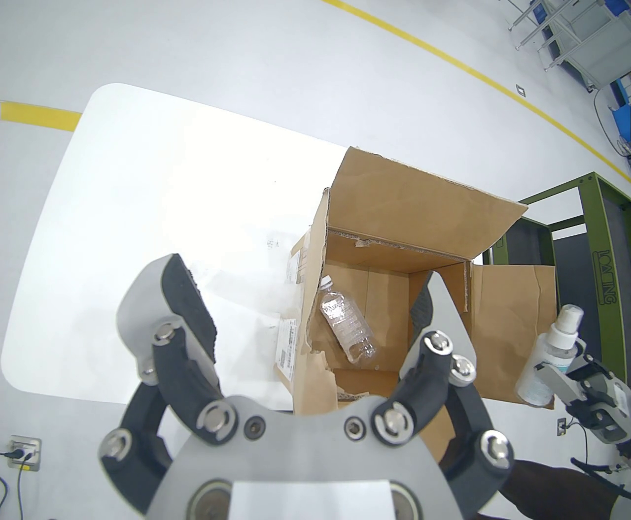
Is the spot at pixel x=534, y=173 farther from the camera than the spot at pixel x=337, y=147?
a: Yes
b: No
a: Yes

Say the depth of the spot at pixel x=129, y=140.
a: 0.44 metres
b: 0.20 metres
a: 0.44 metres

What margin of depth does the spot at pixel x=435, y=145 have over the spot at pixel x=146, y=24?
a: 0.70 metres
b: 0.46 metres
b: 0.46 metres

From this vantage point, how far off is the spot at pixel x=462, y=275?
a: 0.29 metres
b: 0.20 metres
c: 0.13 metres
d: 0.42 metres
d: 0.42 metres

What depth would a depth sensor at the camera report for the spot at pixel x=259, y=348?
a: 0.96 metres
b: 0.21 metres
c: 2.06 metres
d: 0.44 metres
d: 0.44 metres

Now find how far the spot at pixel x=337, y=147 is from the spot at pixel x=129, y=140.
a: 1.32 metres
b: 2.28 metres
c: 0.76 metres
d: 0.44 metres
d: 0.44 metres

